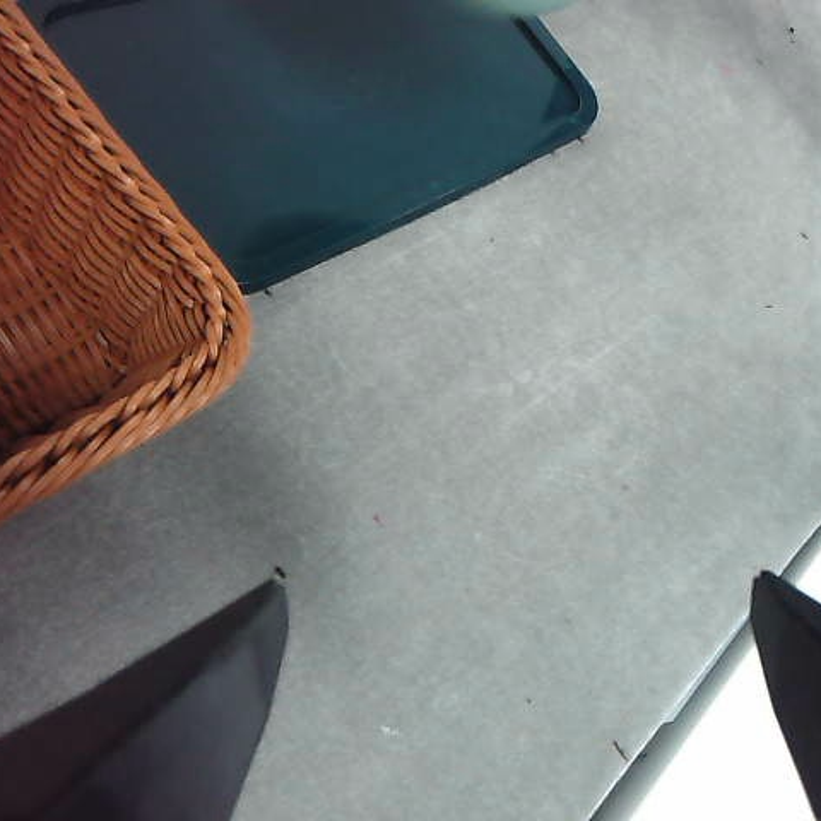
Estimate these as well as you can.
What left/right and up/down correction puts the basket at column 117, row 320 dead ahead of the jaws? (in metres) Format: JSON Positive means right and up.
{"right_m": -0.151, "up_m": 0.001}
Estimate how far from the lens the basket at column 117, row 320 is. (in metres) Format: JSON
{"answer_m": 0.290}
